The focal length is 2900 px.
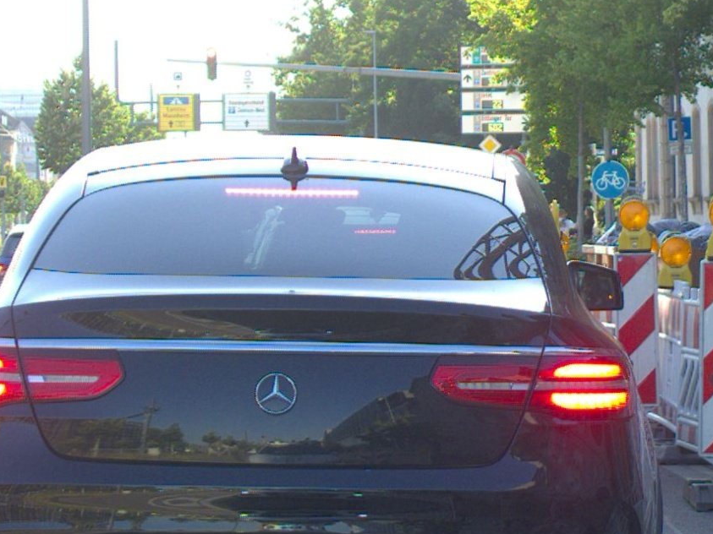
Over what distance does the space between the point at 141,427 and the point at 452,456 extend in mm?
754

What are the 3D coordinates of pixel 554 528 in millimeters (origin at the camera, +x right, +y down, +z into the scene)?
(481, 631, 7026)

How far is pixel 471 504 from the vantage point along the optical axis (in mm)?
7010

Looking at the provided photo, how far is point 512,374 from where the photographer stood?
7096 millimetres

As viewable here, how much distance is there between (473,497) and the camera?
7.05m

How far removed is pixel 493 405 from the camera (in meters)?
7.07

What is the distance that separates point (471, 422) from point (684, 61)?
3636cm

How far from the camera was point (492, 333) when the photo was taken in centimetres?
708

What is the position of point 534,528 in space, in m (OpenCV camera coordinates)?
(0.43, 0.63, 7.00)

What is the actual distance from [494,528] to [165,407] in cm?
85

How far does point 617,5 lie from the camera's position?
143 ft

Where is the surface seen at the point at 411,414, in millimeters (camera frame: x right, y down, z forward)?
(133, 353, 6972)

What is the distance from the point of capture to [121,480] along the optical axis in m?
7.07

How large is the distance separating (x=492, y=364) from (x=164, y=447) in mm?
824

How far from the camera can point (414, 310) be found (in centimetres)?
709

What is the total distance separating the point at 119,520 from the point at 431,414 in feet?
2.61

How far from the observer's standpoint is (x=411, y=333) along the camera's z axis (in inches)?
277

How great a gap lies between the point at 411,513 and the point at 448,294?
1.97 feet
